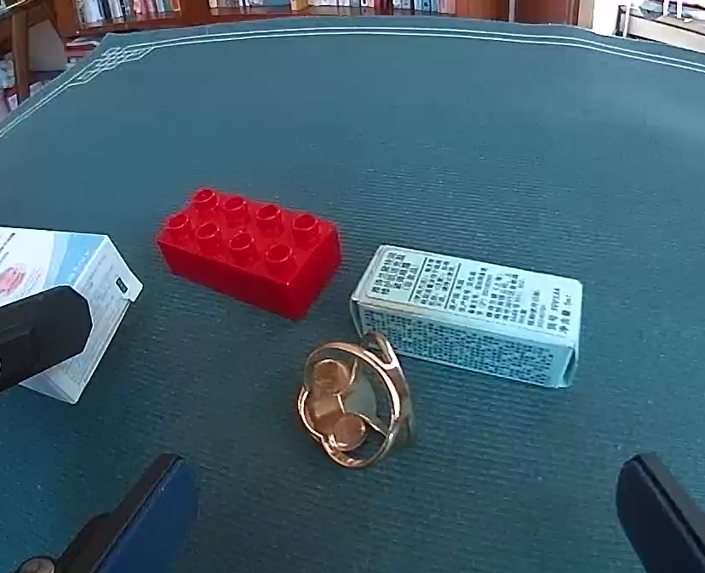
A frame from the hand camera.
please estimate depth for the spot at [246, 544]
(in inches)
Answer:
4.9
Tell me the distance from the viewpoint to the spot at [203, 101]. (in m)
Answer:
0.321
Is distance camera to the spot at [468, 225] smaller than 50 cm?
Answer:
yep
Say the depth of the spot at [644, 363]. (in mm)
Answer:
146
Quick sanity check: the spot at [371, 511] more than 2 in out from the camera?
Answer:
yep
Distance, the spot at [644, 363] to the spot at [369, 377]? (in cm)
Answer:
8.8
